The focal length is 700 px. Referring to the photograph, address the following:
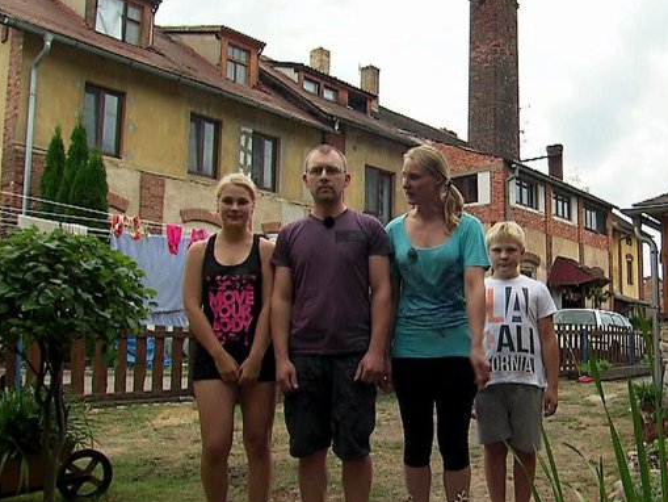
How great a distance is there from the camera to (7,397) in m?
3.71

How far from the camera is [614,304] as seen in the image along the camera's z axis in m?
28.2

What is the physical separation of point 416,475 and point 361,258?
0.93m

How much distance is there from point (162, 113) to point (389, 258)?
13.9 m

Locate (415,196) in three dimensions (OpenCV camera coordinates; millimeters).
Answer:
(351, -231, 2949)

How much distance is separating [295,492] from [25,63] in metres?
12.2

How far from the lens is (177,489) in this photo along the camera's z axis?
165 inches

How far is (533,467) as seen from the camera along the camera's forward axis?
10.9 feet

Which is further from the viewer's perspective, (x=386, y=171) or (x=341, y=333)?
(x=386, y=171)

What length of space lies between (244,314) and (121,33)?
49.3 ft

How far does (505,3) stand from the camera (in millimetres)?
24549

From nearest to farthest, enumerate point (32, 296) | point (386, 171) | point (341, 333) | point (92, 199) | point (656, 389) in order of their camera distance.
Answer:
point (656, 389) < point (341, 333) < point (32, 296) < point (92, 199) < point (386, 171)

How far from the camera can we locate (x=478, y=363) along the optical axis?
108 inches

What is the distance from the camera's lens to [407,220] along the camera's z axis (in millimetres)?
3092

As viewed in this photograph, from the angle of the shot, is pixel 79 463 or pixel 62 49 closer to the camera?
pixel 79 463

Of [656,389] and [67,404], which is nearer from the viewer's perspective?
[656,389]

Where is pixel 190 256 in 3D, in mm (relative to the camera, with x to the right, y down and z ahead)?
(-629, 29, 3227)

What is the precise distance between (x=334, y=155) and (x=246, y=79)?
16.7 meters

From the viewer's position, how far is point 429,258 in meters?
2.91

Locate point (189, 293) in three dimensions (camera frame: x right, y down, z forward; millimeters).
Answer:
(-618, 188, 3134)

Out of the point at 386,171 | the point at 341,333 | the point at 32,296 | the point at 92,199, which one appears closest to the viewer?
the point at 341,333

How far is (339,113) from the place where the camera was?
19606 millimetres

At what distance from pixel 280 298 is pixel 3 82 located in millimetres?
13117
